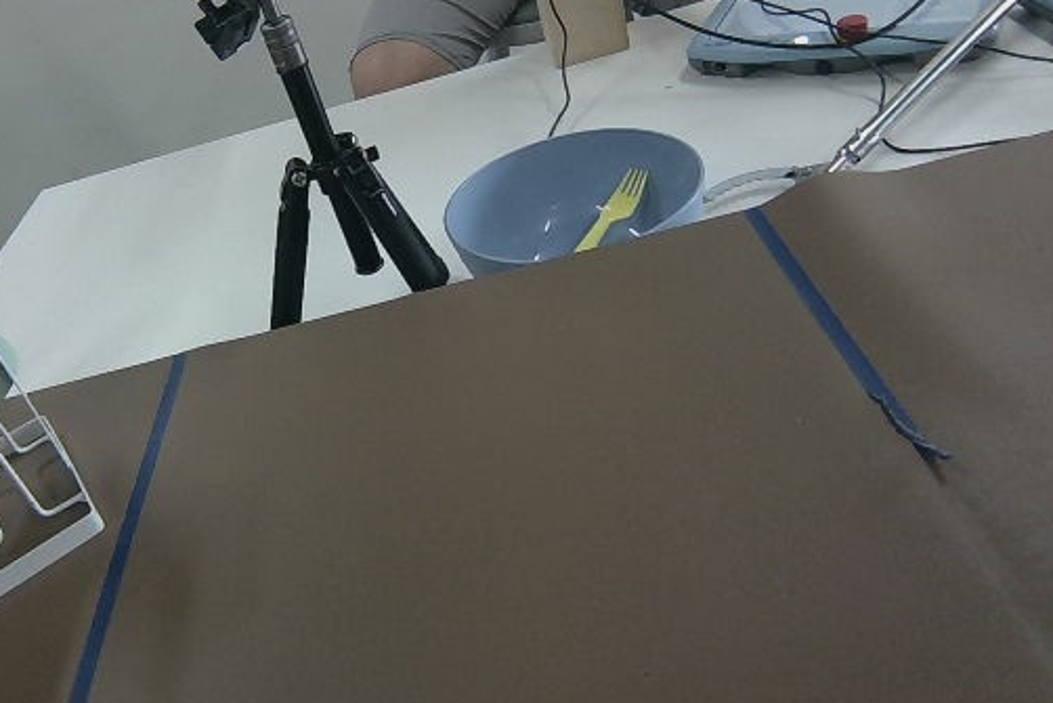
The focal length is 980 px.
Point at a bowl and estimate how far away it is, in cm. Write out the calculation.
Location: (523, 210)
Edge pixels: (444, 224), (701, 162)
Size in pixels = √((701 − 444)² + (224 − 162)²) = 264 px
True size ≈ 19.6 cm
Distance = focal length × true size / size in pixels = 980 × 19.6 / 264 = 72.8 cm
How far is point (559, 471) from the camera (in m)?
0.489
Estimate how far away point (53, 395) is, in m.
0.687
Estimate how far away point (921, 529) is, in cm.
40.2
